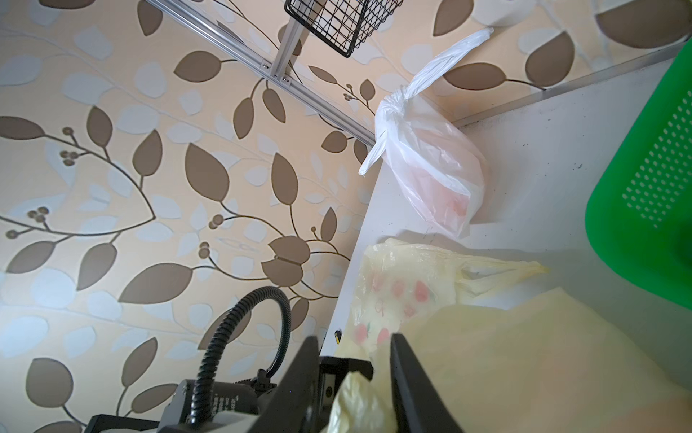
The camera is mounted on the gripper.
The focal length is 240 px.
**is the gripper right of the white bag at column 433, row 160
Reply YES or NO.**
NO

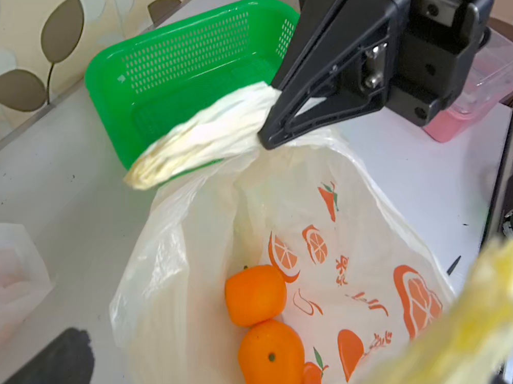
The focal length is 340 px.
**is the gripper right of the orange at column 272, row 351
Reply YES or NO.**
NO

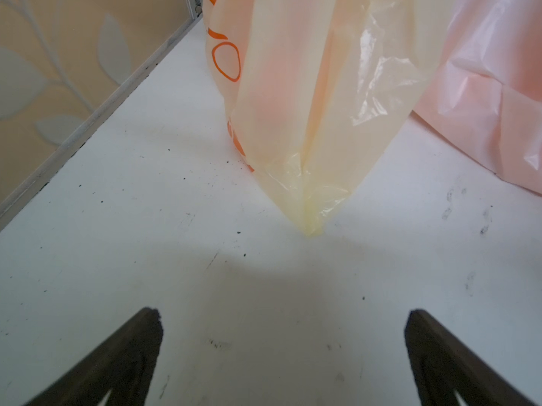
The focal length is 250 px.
**is the gripper right of the tied yellow bag at column 327, row 26
Reply YES or NO.**
NO

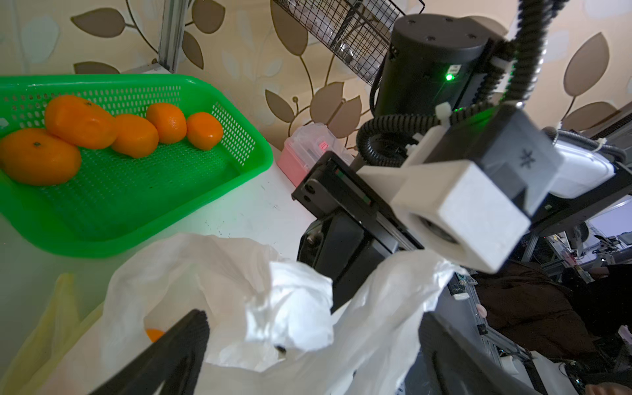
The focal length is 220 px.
**is the gripper right of the green basket at column 91, row 217
Reply YES or NO.**
YES

